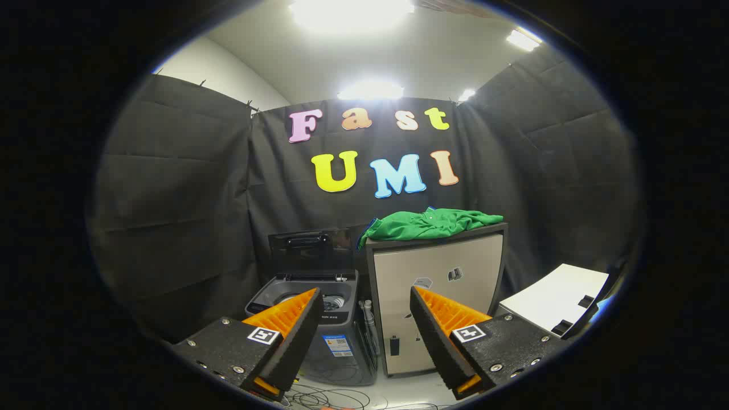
<question>Checking: how far is the point at <393, 164> from my camera right now?</question>
<answer>1.23 m</answer>
<question>Tell me how far it is between the point at <393, 164> and the cabinet at <438, 285>.</question>
<answer>1.01 m</answer>
<question>I need the actual distance from the point at <259, 143> to the point at <459, 144>, not the on-screen one.</question>
<answer>1.48 m</answer>
<question>Depth estimate for the cabinet at <438, 285>, please.</question>
<answer>0.40 m</answer>
<question>What's the distance from my viewpoint to the point at <259, 143>?</question>
<answer>1.06 m</answer>
<question>Estimate the camera's range to the point at <459, 144>.</question>
<answer>1.23 m</answer>
<question>Now find how far the point at <235, 300> is from the point at <357, 221>.</question>
<answer>0.98 m</answer>
